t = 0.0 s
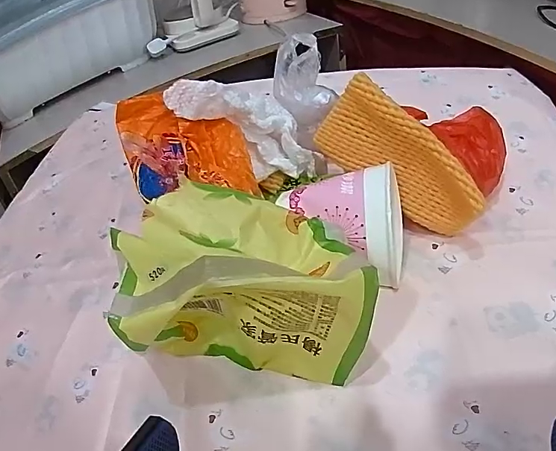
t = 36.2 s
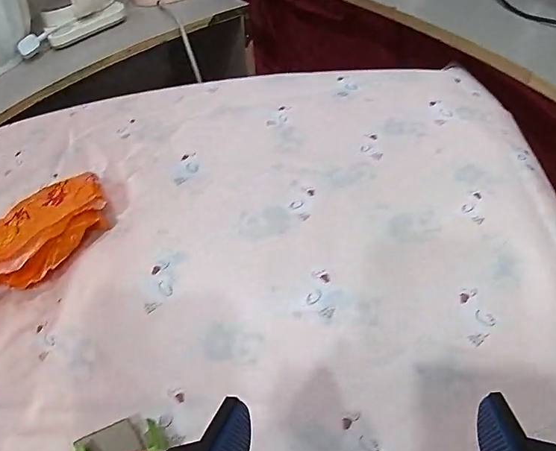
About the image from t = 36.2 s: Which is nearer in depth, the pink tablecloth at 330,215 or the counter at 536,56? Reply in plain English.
The pink tablecloth, I think.

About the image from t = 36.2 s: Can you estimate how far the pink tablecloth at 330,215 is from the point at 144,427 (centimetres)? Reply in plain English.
They're about 18.0 centimeters apart.

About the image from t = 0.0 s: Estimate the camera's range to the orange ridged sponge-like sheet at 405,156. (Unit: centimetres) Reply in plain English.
It's about 31.7 centimeters away.

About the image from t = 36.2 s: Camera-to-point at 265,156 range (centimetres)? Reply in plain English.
Estimated at 36.0 centimeters.

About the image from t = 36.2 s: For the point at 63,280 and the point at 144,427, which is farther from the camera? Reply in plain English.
My answer is the point at 63,280.

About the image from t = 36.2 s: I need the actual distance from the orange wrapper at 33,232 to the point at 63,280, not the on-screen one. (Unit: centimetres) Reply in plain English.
Close to 4.0 centimeters.

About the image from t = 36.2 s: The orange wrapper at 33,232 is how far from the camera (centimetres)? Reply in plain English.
Roughly 28.3 centimeters.

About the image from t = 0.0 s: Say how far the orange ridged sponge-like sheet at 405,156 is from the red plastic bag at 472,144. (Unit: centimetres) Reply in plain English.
About 6.5 centimeters.

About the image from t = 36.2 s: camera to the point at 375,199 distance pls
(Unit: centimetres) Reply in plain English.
Maybe 31.7 centimeters.

